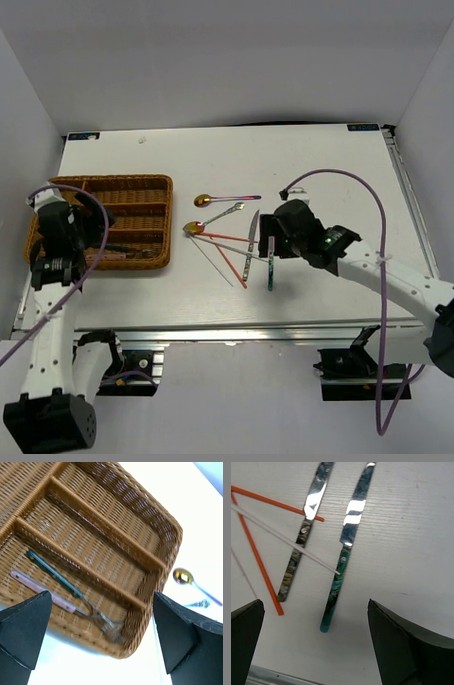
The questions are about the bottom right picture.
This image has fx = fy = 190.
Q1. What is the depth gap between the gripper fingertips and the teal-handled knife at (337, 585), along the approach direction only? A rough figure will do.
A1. 8 cm.

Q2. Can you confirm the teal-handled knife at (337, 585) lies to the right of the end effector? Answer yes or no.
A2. Yes.

